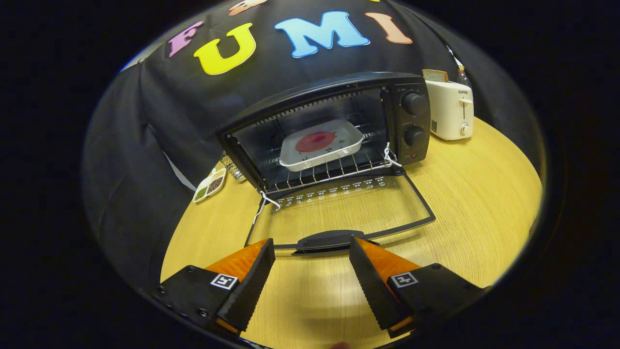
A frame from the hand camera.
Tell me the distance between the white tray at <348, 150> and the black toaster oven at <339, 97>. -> 9.1 cm
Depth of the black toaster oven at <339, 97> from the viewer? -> The camera is 17.3 cm from the black toaster oven at <339, 97>.
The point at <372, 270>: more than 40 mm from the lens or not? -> yep
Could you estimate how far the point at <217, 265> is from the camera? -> Approximately 8.2 cm.
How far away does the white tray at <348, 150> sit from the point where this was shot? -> Looks like 22.8 cm.
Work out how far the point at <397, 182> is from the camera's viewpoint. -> I'd estimate 24.7 cm.
